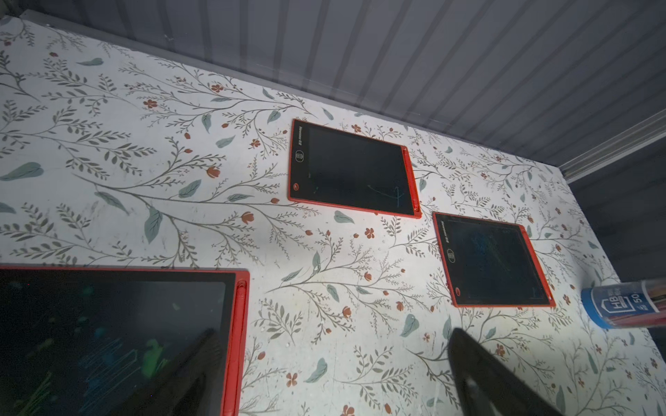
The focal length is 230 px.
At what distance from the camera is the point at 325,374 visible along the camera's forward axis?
25.0 centimetres

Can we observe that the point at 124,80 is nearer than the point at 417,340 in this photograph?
No

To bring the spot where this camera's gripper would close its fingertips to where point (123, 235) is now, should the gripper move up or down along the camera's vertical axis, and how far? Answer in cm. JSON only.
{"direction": "up", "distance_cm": 2.2}

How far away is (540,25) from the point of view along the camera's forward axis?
0.367m

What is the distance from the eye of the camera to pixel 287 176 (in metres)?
0.341

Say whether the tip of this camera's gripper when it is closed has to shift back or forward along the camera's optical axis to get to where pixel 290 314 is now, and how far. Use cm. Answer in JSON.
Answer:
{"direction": "forward", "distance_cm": 16.9}

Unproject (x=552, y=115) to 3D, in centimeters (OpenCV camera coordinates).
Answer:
(48.6, -18.9, 51.6)

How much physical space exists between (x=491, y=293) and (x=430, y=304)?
0.122 m

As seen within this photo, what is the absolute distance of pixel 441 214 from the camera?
1.351 feet

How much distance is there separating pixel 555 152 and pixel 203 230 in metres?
0.836

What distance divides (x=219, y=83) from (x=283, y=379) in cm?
39.6

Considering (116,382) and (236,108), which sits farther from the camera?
(236,108)

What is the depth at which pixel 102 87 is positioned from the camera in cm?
30.6

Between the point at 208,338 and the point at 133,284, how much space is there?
20.3 centimetres

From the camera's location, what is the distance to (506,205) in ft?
1.593

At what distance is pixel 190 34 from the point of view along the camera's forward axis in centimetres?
37.2

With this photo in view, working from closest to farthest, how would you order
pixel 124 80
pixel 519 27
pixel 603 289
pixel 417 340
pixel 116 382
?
pixel 116 382
pixel 417 340
pixel 124 80
pixel 519 27
pixel 603 289

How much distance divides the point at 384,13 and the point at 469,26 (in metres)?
0.139

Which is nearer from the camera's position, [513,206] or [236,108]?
[236,108]

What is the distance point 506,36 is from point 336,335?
0.500m

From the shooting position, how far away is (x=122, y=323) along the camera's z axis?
21.2 cm

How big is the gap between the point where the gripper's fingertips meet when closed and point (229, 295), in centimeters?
19.3

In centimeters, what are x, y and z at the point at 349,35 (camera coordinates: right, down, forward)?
(2.6, -26.1, 37.8)

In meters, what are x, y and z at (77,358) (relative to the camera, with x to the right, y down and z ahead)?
(-0.213, 0.118, 0.194)

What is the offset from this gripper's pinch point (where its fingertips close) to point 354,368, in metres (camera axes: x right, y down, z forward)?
(0.024, 0.119, 0.166)

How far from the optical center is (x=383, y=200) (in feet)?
1.235

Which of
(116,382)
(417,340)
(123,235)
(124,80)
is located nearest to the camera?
(116,382)
